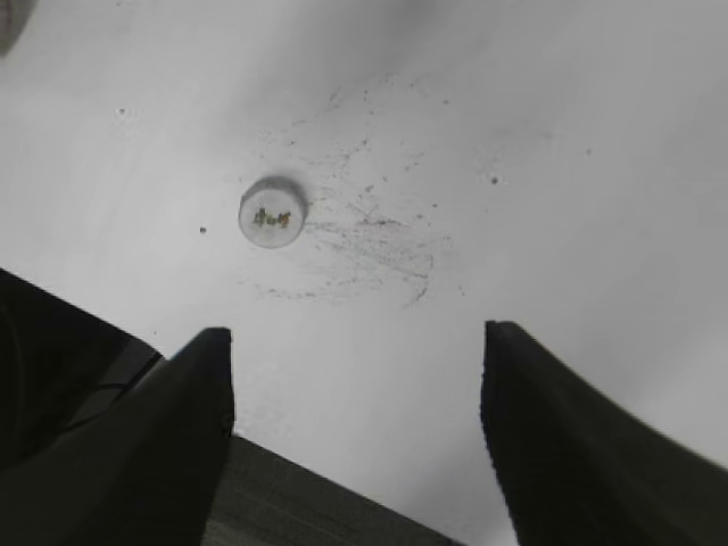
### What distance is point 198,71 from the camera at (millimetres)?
I'd say 230 millimetres.

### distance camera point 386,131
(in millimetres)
Looks like 247 millimetres.

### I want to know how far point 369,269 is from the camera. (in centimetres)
27.2 centimetres, roughly.

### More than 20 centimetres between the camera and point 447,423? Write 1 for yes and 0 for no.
1

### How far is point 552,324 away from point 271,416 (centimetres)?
Looks like 15.7 centimetres.

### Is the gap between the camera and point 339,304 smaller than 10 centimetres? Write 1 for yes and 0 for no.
0

